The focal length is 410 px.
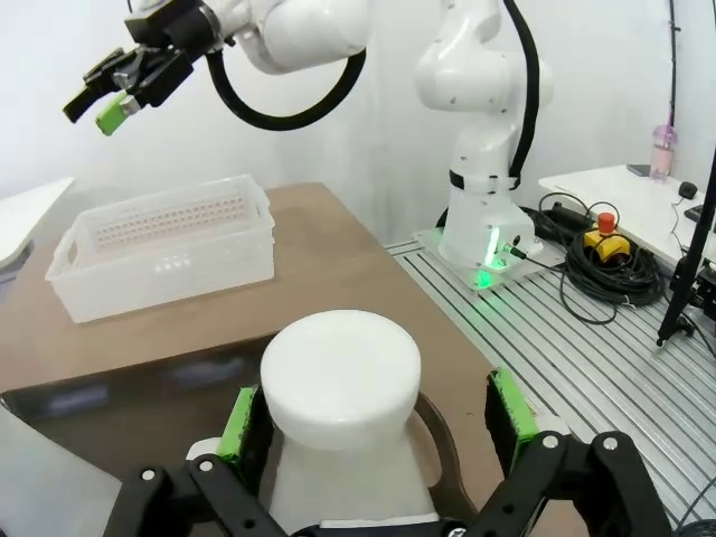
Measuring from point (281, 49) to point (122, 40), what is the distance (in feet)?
2.94

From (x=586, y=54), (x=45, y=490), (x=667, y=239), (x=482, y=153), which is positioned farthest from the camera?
(x=586, y=54)

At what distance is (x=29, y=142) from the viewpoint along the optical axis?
91.2cm

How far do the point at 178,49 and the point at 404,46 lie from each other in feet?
3.77

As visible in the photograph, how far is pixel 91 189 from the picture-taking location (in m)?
1.07

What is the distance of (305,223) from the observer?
610 millimetres

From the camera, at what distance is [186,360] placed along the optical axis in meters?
0.34

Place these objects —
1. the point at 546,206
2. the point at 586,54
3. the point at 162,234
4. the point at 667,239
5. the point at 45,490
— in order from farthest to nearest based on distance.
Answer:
the point at 586,54
the point at 546,206
the point at 667,239
the point at 162,234
the point at 45,490

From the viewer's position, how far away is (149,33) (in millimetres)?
313

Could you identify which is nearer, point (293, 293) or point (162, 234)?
point (293, 293)

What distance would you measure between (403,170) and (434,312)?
1206 millimetres

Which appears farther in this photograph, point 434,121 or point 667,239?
point 434,121

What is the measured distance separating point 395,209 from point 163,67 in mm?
1355

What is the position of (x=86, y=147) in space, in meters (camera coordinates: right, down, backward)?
(-0.833, -0.390, -1.015)

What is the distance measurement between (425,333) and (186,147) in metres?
1.07

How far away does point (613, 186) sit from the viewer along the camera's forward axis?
1090 mm

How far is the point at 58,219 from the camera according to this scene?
3.436 ft

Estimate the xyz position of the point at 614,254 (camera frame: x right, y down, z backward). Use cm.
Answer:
(55.8, -4.1, -75.4)

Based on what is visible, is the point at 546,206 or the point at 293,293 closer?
the point at 293,293

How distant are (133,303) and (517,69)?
2.224 ft

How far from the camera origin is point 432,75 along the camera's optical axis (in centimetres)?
59.5

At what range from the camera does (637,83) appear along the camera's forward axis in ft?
4.86

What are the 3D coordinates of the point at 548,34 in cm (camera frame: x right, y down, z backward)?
(78.9, -98.3, -133.0)
